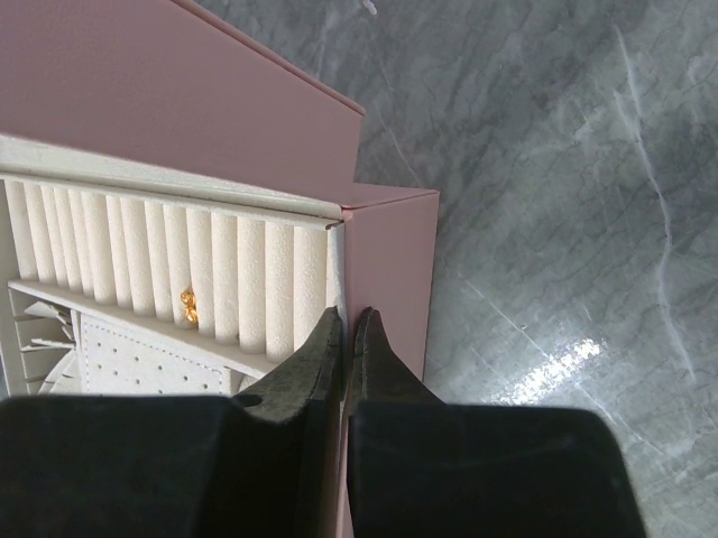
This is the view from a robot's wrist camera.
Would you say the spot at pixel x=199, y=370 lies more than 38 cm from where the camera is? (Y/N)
N
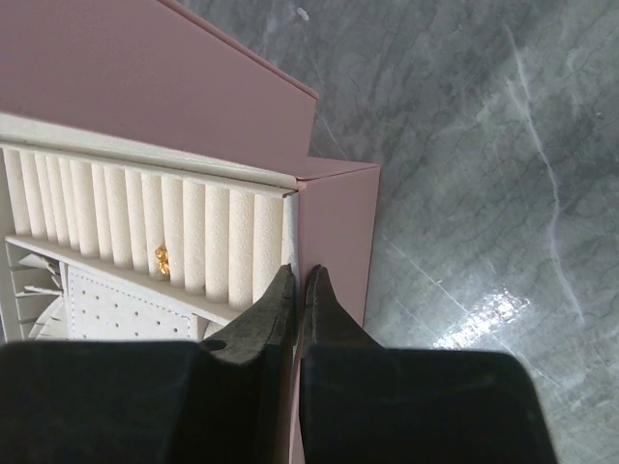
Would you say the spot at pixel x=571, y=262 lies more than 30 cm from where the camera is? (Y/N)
N
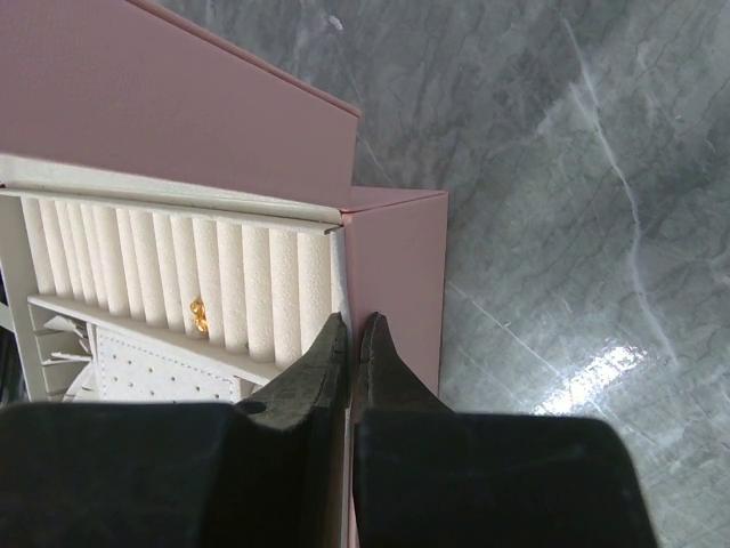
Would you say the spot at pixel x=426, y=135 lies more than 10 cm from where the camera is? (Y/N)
Y
